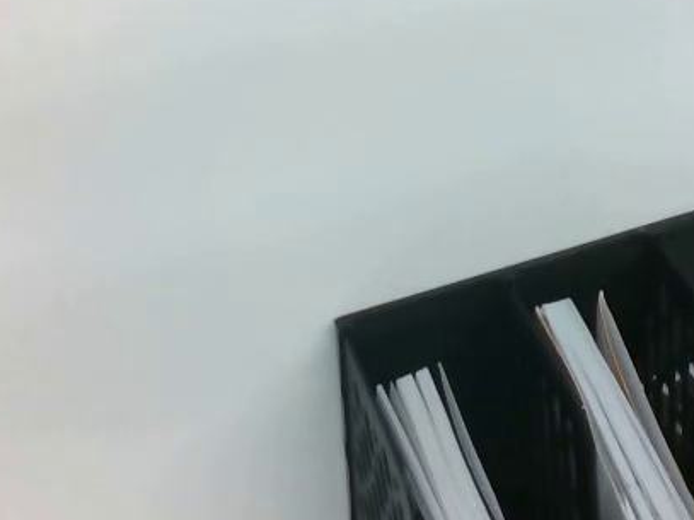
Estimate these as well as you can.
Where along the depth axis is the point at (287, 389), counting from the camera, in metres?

0.482 metres

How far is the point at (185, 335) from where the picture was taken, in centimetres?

43.6 centimetres

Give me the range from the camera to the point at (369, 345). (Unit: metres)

0.463 metres

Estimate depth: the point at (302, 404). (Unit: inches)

19.4 inches

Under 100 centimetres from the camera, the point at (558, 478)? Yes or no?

Yes

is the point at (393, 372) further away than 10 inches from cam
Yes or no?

Yes

